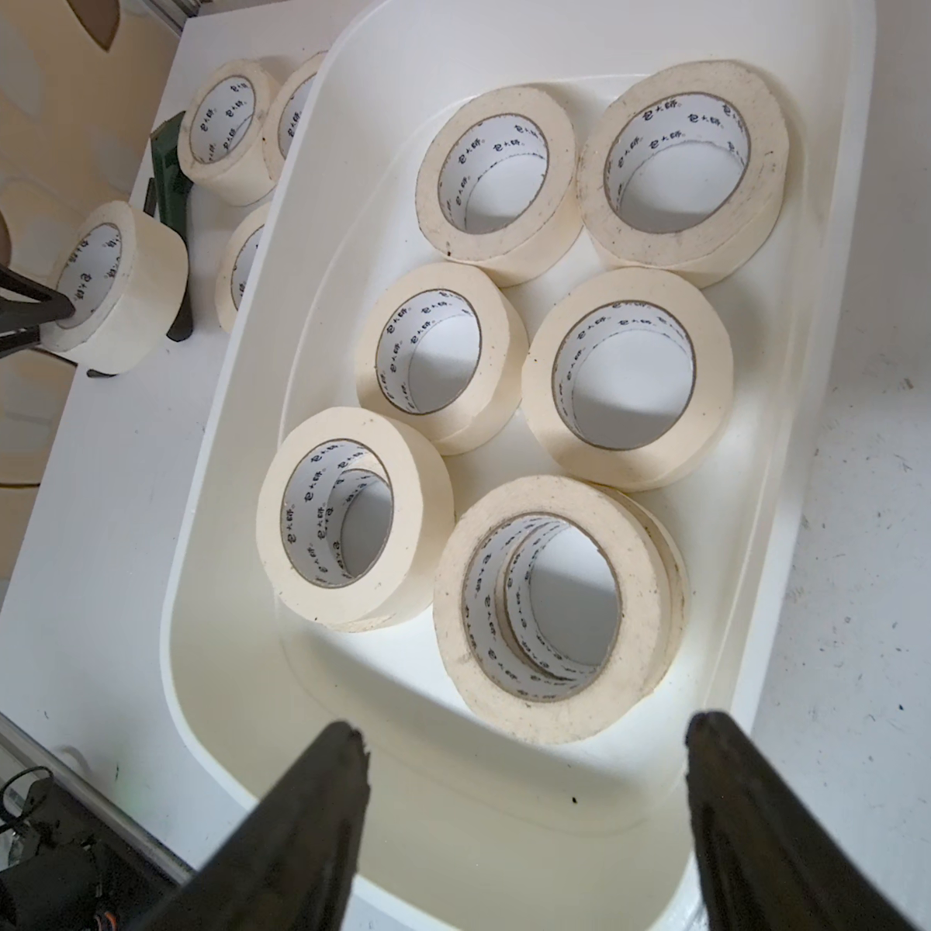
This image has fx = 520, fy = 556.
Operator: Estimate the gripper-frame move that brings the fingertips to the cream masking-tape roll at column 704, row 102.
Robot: right 4.0 in, then up 4.9 in, then forward 11.4 in
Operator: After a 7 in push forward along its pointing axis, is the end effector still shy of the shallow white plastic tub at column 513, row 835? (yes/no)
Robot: no
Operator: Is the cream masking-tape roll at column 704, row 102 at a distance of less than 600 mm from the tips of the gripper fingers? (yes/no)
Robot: yes
